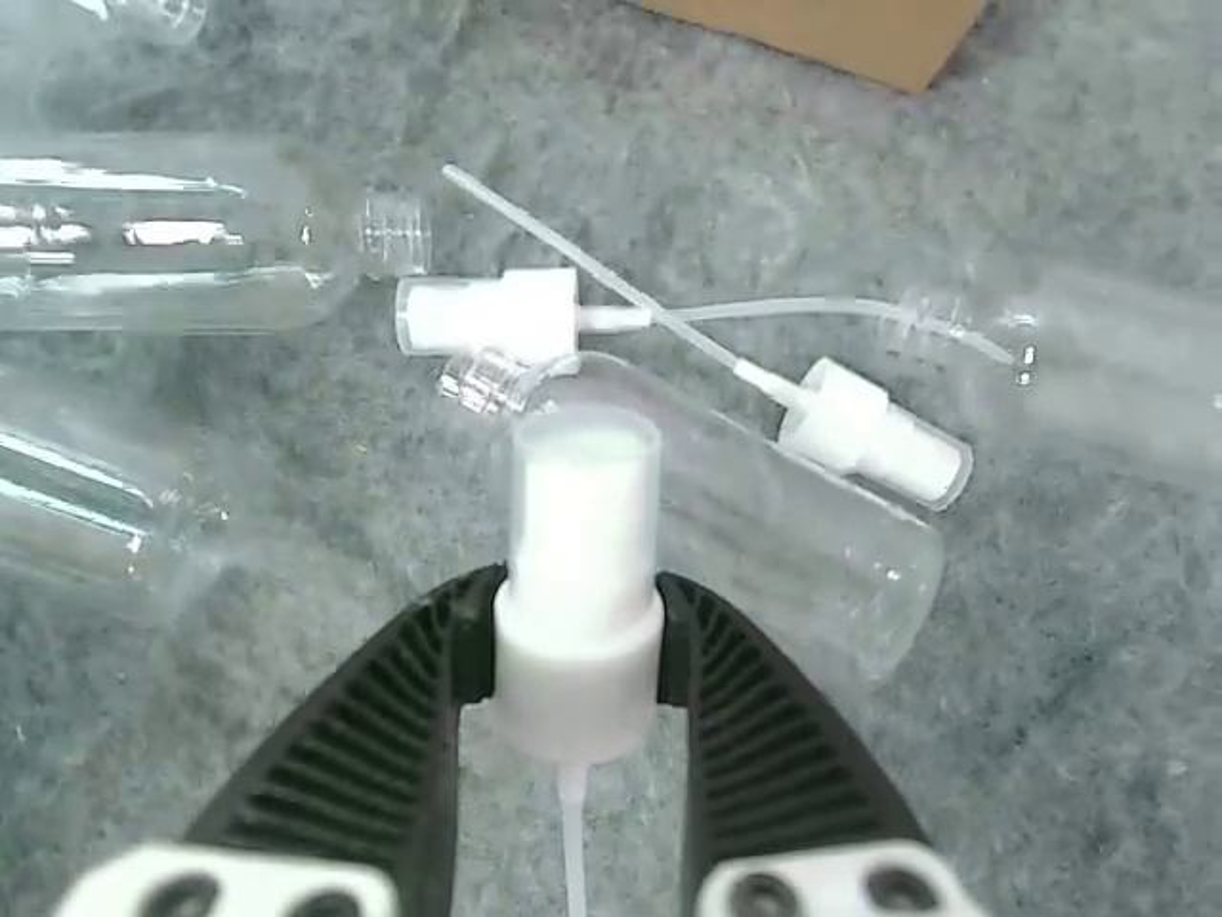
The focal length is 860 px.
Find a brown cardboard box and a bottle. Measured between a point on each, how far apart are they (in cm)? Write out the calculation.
Brown cardboard box: at (898, 42), depth ~ 20.1 cm
Bottle: at (159, 234), depth ~ 21.5 cm
Offset in the image plane ~ 18.4 cm
Depth offset = 21.5 - 20.1 = 1.4 cm
Distance = sqrt(offset in the image plane**2 + depth offset**2) = sqrt(18.4**2 + 1.4**2) = 18.5 cm
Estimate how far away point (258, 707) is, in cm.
20.3
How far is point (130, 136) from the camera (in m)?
0.219
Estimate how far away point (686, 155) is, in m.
0.220
